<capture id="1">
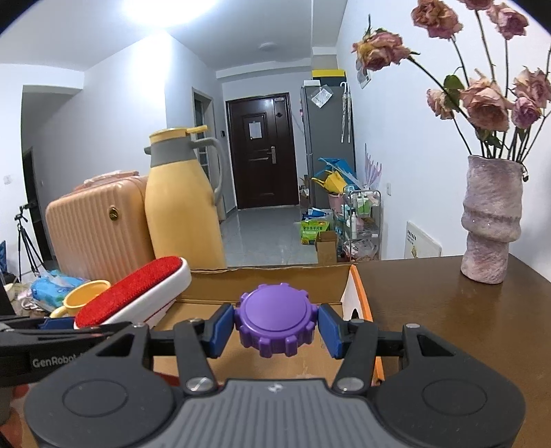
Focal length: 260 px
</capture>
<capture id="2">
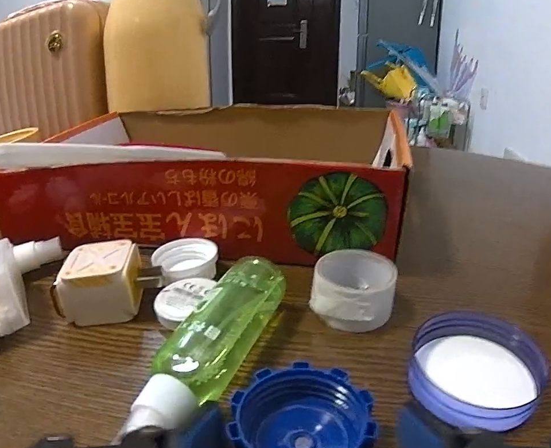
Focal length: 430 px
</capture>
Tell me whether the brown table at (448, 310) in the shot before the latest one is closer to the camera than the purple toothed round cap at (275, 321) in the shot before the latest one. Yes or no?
no
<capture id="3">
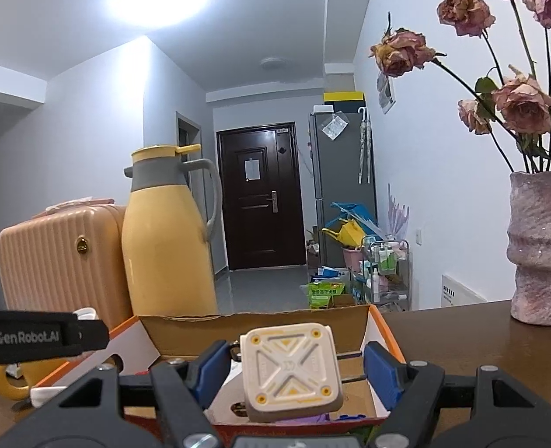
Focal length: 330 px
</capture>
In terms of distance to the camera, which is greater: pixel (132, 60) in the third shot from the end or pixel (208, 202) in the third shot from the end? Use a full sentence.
Checking pixel (132, 60) in the third shot from the end against pixel (208, 202) in the third shot from the end, the farther from the camera turns out to be pixel (132, 60) in the third shot from the end.
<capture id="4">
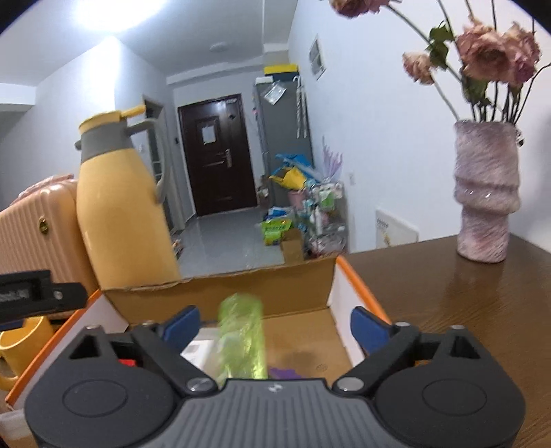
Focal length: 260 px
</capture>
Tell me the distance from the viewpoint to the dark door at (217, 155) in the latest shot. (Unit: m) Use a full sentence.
The image puts the dark door at (217, 155) in the latest shot at a depth of 4.23 m.
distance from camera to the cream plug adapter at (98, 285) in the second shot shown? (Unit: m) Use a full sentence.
The distance between the lens and the cream plug adapter at (98, 285) in the second shot shown is 0.22 m.
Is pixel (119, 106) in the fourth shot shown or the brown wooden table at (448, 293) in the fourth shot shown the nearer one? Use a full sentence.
When pixel (119, 106) in the fourth shot shown and the brown wooden table at (448, 293) in the fourth shot shown are compared by distance to the camera, the closer is the brown wooden table at (448, 293) in the fourth shot shown.
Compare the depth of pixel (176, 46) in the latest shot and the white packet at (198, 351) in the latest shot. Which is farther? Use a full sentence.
Measured from the camera, the farther of pixel (176, 46) in the latest shot and the white packet at (198, 351) in the latest shot is pixel (176, 46) in the latest shot.
